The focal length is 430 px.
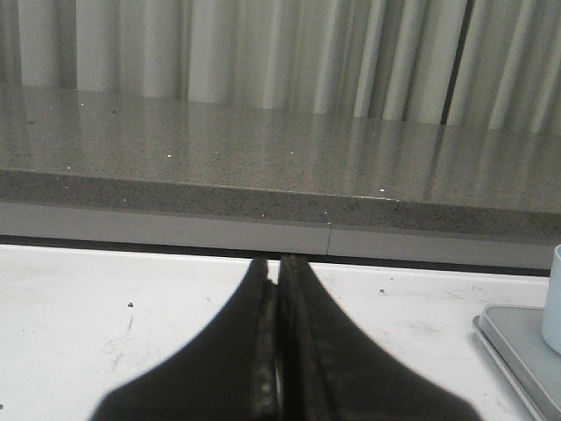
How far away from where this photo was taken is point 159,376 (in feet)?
0.208

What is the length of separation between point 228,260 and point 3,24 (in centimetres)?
90.9

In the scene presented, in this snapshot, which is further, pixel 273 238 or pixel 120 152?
pixel 120 152

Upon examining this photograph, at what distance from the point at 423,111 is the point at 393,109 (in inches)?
3.29

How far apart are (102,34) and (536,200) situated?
965 millimetres

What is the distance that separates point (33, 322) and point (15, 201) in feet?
0.588

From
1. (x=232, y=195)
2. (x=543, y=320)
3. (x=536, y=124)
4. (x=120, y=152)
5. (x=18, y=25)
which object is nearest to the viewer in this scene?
(x=543, y=320)

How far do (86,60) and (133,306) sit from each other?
2.644 feet

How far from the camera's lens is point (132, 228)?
1.751 ft

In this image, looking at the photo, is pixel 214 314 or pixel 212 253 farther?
pixel 212 253

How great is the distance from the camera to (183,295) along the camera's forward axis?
46.0 centimetres

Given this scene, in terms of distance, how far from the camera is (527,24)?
1074 mm

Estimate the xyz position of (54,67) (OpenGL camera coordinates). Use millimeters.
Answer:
(-552, 300, -1057)

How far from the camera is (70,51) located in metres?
1.062

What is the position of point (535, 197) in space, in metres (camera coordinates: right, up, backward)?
(0.351, -0.009, -0.599)

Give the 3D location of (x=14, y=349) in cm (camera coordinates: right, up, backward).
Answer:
(-22.3, -13.2, -36.2)

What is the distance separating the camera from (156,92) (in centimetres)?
107.6

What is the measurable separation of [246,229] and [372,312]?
0.182 meters

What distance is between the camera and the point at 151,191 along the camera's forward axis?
513 mm

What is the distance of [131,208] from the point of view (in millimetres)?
520

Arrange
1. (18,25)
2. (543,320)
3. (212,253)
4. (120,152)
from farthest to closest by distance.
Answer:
1. (18,25)
2. (120,152)
3. (212,253)
4. (543,320)

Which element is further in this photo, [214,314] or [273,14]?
[273,14]

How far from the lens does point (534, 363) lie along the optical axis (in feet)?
1.158
